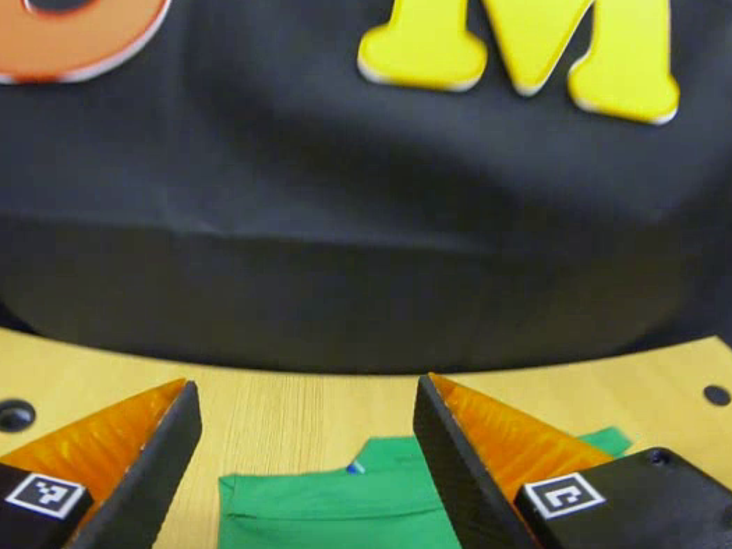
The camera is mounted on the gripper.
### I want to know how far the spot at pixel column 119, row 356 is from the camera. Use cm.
~43 cm

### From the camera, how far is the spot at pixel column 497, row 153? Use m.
~0.36 m

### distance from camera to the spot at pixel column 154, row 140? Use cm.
~32 cm

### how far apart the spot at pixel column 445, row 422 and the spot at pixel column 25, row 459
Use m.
~0.11 m

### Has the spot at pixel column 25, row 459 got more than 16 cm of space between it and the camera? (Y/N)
N

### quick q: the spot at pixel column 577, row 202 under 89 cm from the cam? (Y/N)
Y

